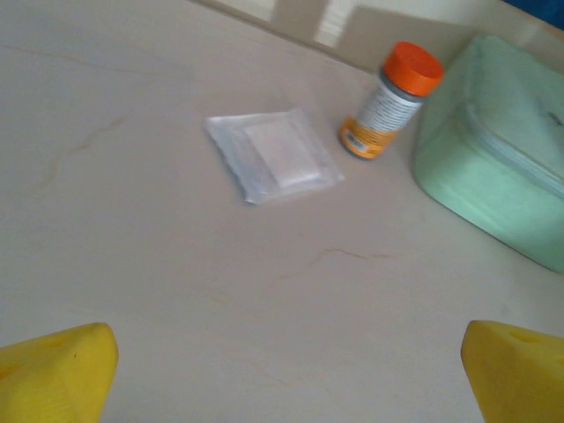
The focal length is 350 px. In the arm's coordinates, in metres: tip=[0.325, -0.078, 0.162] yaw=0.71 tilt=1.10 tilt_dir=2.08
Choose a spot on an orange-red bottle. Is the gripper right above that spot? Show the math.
Orange-red bottle: at (410, 72)
Going straight down, the gripper lands at: (199, 402)
Gap right in the image ≈ 0.125 m
Gap up in the image ≈ 0.238 m
Image right, in the arm's axes = (cos(yaw), sin(yaw)) = (cos(0.71), sin(0.71)) = (0.758, 0.652)
Image up, in the arm's axes = (-sin(yaw), cos(yaw)) = (-0.652, 0.758)
Move = gap right · image right + gap up · image up = 0.125 · (0.758, 0.652) + 0.238 · (-0.652, 0.758) = (-0.060, 0.262) m
Target = tip + move = (0.325, -0.078) + (-0.060, 0.262) = (0.265, 0.184) m
Distance to move = √((-0.060)² + 0.262²) = 0.269 m
Lined up (within 0.02 m)? 0.269 ≥ 0.02, so no
